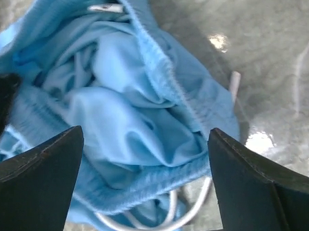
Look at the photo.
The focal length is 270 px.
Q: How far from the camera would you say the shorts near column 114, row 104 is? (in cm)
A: 22.3 centimeters.
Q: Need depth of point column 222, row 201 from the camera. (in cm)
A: 12.4 centimeters.
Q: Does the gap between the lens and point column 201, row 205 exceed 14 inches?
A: No.
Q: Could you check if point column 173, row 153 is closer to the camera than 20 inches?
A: Yes.
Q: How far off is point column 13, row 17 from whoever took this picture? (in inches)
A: 13.3 inches.
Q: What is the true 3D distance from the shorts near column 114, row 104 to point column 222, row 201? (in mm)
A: 127 millimeters.
